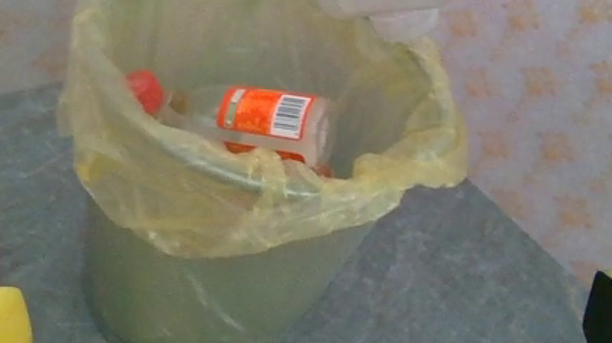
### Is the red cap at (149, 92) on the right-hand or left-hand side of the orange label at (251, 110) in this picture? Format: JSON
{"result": "left"}

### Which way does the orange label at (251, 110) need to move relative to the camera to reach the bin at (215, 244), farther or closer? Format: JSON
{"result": "closer"}

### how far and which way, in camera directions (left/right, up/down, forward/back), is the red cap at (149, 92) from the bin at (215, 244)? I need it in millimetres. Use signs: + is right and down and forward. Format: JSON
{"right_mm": -44, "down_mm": -83, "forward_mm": 30}

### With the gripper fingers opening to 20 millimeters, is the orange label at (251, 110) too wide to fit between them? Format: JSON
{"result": true}

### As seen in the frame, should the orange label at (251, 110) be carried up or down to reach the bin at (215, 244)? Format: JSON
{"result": "down"}

